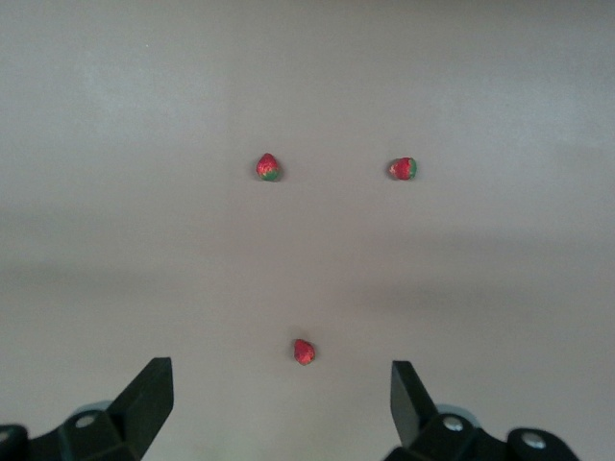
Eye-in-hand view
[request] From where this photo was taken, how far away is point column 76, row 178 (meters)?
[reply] Around 0.53 meters.
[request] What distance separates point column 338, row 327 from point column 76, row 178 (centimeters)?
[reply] Around 45 centimeters.
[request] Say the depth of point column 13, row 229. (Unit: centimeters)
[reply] Around 54 centimeters.
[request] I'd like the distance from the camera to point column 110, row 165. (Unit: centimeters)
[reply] Around 53 centimeters.
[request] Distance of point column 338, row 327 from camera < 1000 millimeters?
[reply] Yes.
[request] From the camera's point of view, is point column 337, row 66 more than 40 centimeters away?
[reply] Yes.
